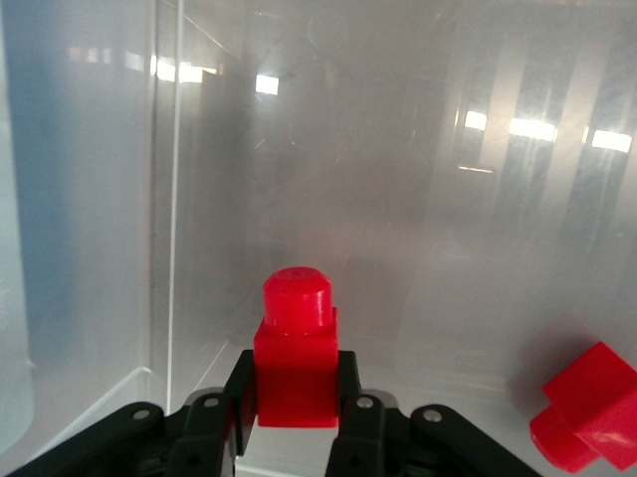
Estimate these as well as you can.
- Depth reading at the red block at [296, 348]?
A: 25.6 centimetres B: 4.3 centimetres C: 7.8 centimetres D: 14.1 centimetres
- D: 14.1 centimetres
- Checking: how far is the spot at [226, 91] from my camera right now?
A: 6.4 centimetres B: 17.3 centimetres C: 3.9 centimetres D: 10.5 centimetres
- B: 17.3 centimetres
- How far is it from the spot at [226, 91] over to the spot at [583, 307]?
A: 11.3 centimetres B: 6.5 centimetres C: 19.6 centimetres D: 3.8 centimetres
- C: 19.6 centimetres
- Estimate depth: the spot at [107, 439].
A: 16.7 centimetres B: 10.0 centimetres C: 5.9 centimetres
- B: 10.0 centimetres
